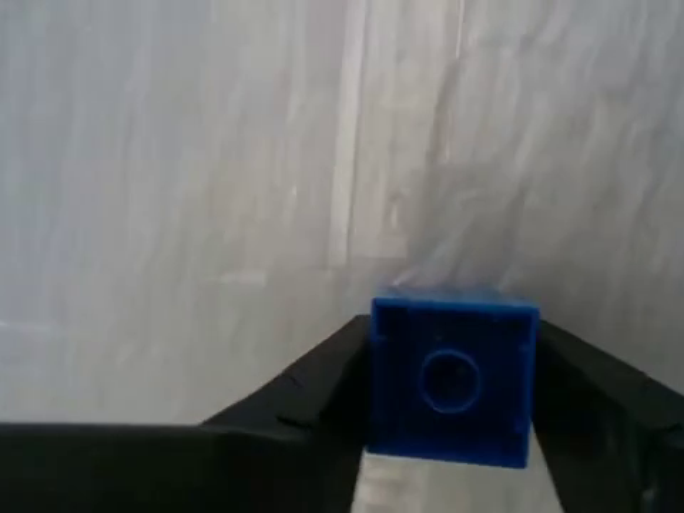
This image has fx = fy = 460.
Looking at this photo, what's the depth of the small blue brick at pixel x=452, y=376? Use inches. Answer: 3.3 in, roughly.
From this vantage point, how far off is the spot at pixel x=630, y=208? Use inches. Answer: That's 3.8 in.
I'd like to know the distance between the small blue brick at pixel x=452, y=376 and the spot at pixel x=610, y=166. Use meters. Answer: My estimate is 0.059 m.
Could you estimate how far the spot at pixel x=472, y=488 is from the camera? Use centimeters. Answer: Around 11.0 cm.
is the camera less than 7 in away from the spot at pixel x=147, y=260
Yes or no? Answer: Yes
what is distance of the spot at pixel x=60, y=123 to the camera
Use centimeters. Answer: That's 12.7 cm.
